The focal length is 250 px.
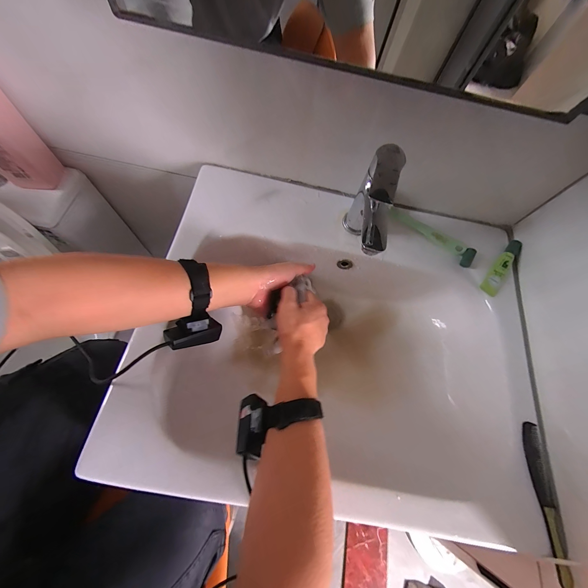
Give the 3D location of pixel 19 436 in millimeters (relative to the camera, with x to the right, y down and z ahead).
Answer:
(-365, 189, 338)

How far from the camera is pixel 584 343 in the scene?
0.344 meters

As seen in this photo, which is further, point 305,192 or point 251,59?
point 305,192

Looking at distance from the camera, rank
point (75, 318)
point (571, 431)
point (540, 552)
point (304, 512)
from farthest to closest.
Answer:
1. point (571, 431)
2. point (540, 552)
3. point (75, 318)
4. point (304, 512)

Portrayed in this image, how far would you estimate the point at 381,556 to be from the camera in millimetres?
926

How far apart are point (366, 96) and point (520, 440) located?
1.842 feet

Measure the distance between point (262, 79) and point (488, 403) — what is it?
0.555 m

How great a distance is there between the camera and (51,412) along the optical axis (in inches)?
14.23

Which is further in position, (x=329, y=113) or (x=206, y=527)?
(x=329, y=113)

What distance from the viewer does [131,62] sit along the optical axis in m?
0.336

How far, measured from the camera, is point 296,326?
1.168ft

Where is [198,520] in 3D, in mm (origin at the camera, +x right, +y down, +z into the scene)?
(-119, 283, 318)

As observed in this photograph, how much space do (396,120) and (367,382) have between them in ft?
1.590

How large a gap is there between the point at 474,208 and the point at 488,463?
0.450m

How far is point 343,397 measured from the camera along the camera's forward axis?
47.6 centimetres

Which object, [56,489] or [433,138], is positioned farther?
[433,138]

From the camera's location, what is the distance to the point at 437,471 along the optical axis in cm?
36.9

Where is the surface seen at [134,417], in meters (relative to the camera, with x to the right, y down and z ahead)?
(-0.204, 0.158, 0.327)

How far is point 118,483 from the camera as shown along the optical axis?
0.297m

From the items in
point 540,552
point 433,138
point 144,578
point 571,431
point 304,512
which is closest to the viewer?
point 304,512

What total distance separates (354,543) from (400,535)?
17.9cm

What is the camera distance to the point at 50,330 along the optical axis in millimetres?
239

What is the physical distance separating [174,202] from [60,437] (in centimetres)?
48.5
